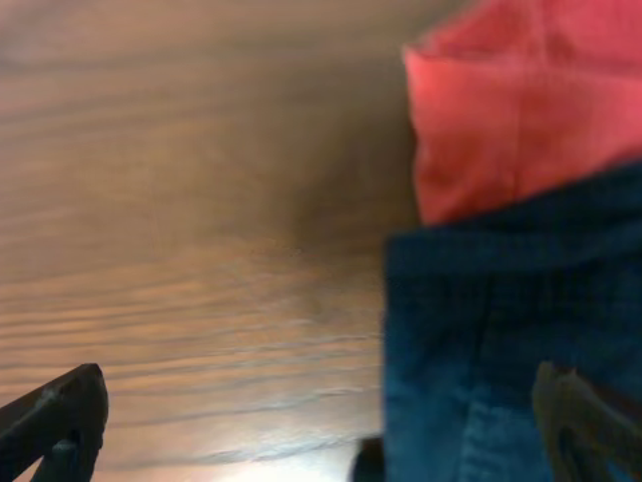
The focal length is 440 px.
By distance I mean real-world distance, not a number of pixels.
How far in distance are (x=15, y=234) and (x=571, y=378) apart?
0.22 metres

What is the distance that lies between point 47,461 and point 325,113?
14.1 centimetres

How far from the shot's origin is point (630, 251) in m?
0.14

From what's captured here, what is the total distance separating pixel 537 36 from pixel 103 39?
181 mm

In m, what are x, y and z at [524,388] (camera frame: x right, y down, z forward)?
(0.068, 0.050, 0.146)

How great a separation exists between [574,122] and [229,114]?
12.8 centimetres

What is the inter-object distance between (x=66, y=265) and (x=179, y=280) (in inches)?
2.12

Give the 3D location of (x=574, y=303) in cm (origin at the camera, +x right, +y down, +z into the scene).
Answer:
(8.5, 2.1, 14.6)

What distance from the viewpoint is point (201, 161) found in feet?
0.59

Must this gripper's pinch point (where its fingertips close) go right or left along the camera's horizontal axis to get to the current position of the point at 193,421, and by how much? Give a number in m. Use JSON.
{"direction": "left", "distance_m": 0.048}

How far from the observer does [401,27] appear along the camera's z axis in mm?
172

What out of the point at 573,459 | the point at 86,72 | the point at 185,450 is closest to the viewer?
the point at 573,459

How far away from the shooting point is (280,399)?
16.3 cm

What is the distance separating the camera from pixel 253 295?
0.556 ft

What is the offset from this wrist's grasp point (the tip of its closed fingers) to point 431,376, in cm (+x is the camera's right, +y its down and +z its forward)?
(3.9, 1.2, 5.5)

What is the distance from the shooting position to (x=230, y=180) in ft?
0.58

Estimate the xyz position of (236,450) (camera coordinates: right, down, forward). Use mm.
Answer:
(-32, 79, 163)

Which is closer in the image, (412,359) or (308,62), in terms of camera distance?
(412,359)

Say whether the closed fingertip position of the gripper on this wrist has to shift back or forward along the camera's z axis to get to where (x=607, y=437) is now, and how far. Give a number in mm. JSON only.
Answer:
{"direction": "back", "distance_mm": 22}

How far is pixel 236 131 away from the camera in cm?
17.9

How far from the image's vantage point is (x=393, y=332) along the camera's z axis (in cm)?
15.3

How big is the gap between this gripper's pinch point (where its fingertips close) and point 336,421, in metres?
0.07

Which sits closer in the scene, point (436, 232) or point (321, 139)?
point (436, 232)

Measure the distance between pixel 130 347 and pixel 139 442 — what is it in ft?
0.12

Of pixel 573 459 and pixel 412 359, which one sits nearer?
pixel 573 459

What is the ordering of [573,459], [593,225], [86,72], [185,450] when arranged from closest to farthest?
[573,459] → [593,225] → [185,450] → [86,72]

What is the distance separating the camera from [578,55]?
5.81 inches
